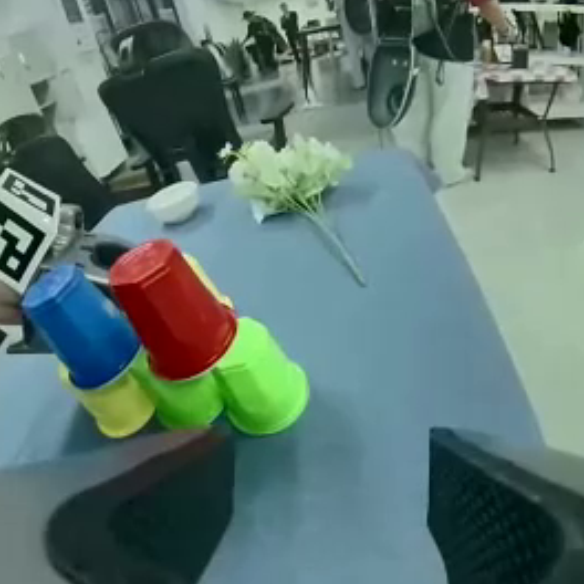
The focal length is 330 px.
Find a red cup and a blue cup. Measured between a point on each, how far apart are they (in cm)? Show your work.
Red cup: at (178, 317), depth ≈ 19.5 cm
Blue cup: at (82, 328), depth ≈ 20.9 cm
Gap in the image plane ≈ 8.7 cm
Depth gap = 20.9 - 19.5 = 1.4 cm
Total distance = sqrt(gap in the image plane^2 + depth gap^2) = sqrt(8.7^2 + 1.4^2) = 8.8 cm
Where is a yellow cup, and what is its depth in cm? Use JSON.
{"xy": [118, 408], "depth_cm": 25.4}
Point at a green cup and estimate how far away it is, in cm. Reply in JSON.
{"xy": [266, 388], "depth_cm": 23.3}
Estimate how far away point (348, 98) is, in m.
3.518
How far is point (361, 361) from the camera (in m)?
0.292
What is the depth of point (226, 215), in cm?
56.7
